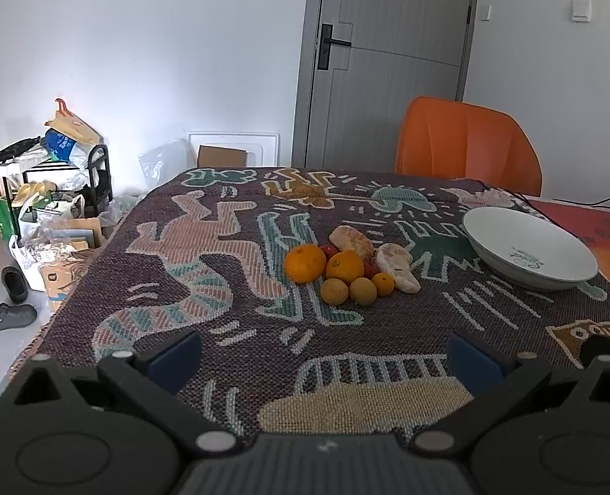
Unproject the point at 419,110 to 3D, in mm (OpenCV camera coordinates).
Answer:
(300, -365, 911)

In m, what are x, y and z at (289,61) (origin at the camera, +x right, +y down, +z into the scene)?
(-0.084, -0.902, 1.658)

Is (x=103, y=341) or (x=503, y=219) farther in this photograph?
(x=503, y=219)

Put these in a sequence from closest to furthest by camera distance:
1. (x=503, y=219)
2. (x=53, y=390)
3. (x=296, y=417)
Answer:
(x=53, y=390) < (x=296, y=417) < (x=503, y=219)

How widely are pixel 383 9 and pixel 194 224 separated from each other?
5.424 feet

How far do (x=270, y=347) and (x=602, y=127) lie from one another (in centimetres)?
123.1

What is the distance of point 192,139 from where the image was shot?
5.880 ft

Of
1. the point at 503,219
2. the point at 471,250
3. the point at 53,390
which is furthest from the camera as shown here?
the point at 503,219

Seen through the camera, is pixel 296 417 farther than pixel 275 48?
No

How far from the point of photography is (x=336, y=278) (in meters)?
0.358

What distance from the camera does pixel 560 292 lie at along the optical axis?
0.377 m

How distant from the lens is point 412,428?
230 millimetres

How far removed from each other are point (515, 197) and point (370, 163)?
129.2cm

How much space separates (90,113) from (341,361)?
6.509ft

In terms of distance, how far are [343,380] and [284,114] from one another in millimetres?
1702

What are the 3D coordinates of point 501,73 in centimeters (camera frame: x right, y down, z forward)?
(89.7, -80.9, 141.4)

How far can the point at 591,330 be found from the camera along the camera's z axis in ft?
1.026

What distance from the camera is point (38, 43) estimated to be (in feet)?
4.644

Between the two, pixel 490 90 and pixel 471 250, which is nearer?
pixel 471 250

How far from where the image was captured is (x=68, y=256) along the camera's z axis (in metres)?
1.099

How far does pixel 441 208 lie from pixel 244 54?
144.9cm

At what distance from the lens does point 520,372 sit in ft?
0.254

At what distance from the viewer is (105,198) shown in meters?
1.764
